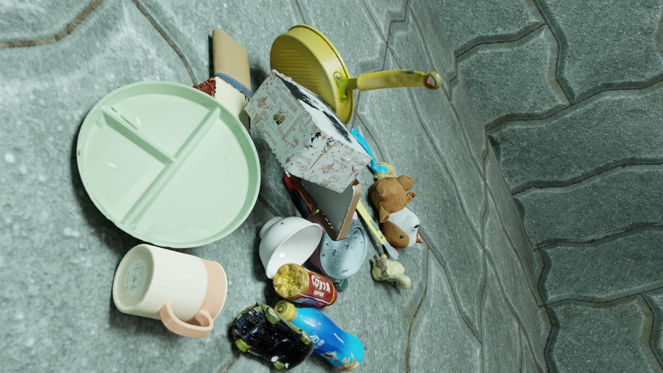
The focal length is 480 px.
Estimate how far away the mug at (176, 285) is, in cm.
56.0
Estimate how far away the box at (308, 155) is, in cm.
76.3
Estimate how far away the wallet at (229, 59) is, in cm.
82.4
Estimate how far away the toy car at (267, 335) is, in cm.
71.7
